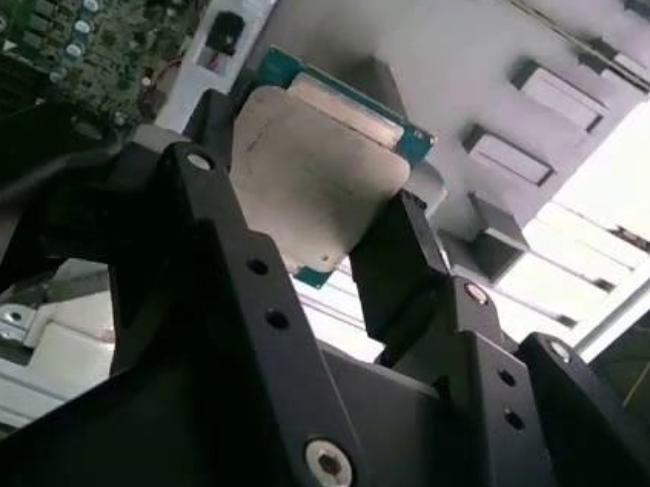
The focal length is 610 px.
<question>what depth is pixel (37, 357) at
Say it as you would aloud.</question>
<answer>twenty-five centimetres</answer>
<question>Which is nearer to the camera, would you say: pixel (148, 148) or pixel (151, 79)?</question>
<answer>pixel (148, 148)</answer>
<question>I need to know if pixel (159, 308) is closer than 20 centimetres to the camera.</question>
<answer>yes</answer>
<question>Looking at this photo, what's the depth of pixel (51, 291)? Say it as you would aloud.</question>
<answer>twenty-five centimetres</answer>
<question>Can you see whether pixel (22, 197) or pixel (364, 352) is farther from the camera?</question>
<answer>pixel (364, 352)</answer>
